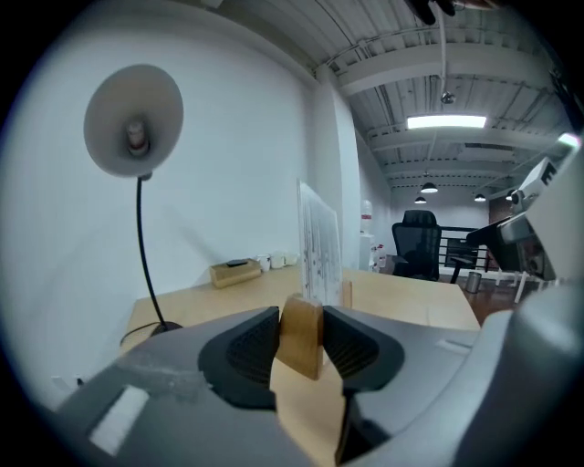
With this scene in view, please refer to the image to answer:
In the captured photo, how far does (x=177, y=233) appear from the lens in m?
0.491

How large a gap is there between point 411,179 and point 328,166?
4.841 metres

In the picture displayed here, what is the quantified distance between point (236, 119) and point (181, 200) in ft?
1.809

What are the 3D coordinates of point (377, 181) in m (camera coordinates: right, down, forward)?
(2.109, -1.387, 3.131)

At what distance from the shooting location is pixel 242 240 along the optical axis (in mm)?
731

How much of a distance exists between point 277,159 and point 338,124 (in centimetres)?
74.4

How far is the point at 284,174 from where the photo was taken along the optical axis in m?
0.921

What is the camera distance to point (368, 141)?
2300mm

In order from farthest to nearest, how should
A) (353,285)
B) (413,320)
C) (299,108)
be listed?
(299,108) → (353,285) → (413,320)

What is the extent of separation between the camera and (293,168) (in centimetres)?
98.4

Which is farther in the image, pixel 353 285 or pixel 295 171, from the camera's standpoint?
pixel 295 171

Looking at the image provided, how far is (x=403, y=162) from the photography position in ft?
10.826

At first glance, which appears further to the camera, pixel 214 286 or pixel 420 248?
pixel 420 248

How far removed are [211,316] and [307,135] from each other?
4.668 feet

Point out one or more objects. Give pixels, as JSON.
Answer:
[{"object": "wooden block", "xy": [301, 331]}, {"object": "card", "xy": [318, 241]}]

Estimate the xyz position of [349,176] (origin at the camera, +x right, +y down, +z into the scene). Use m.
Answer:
(0.512, -0.558, 1.194)

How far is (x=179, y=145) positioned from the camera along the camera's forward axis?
0.443 m

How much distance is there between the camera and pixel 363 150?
2279 millimetres
